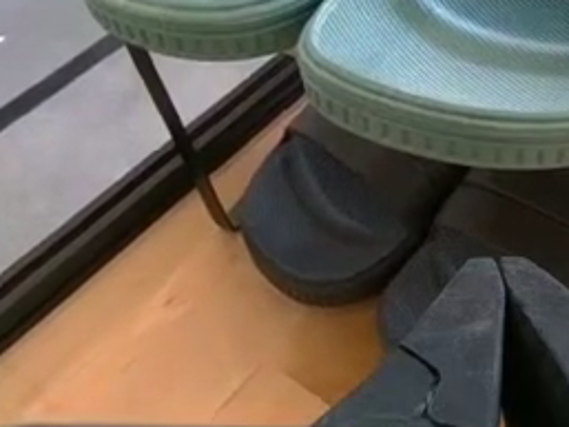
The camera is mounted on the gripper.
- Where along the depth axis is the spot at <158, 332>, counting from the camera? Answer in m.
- I'd say 0.345 m.
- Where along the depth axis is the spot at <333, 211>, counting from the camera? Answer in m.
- I'd say 0.332 m.
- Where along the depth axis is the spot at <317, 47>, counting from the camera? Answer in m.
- I'd say 0.179 m.
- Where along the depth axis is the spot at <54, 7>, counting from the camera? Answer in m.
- I'd say 1.911 m.
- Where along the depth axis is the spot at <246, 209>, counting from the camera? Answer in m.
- I'd say 0.350 m.
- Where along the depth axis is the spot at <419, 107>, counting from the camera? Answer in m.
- I'd say 0.166 m.
